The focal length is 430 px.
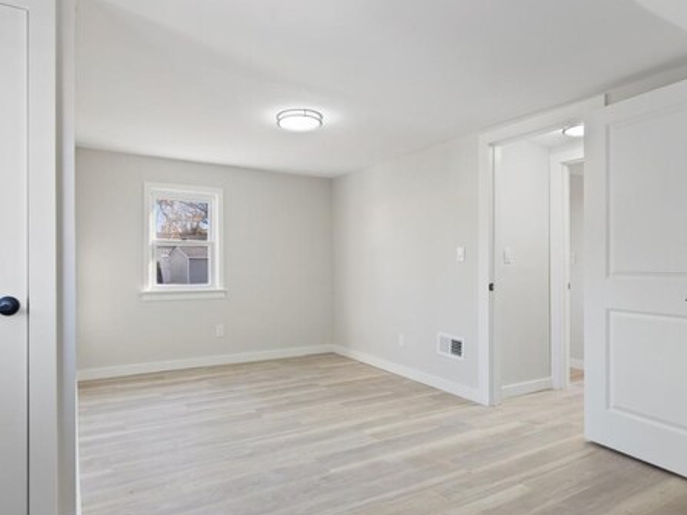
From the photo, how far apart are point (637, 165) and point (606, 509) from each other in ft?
6.02

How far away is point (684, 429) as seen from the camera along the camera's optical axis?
243cm

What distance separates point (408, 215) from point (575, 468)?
261 centimetres

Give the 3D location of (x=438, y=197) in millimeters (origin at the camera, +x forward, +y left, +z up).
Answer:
(4131, -857, 553)

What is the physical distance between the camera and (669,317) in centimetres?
251

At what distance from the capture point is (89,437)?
2.57 metres

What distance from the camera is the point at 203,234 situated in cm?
472

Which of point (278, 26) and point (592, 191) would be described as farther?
point (592, 191)

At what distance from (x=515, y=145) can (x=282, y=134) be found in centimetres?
213

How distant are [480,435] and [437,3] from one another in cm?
254

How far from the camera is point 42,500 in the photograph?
1.48 m

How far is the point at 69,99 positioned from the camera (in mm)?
1619

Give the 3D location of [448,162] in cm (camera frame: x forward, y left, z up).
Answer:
(404, -92, 86)

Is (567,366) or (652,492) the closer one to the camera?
(652,492)

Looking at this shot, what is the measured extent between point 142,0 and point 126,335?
3316 millimetres

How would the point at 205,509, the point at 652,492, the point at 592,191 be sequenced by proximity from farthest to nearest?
the point at 592,191 > the point at 652,492 > the point at 205,509

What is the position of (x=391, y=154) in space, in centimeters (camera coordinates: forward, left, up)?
(449, -45, 105)

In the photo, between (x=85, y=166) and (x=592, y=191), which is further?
(x=85, y=166)

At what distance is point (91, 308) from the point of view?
395 cm

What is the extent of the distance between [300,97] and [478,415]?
267 cm

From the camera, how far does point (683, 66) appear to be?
8.59 ft

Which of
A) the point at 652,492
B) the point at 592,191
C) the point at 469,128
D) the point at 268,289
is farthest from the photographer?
the point at 268,289

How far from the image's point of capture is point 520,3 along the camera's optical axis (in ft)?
6.50
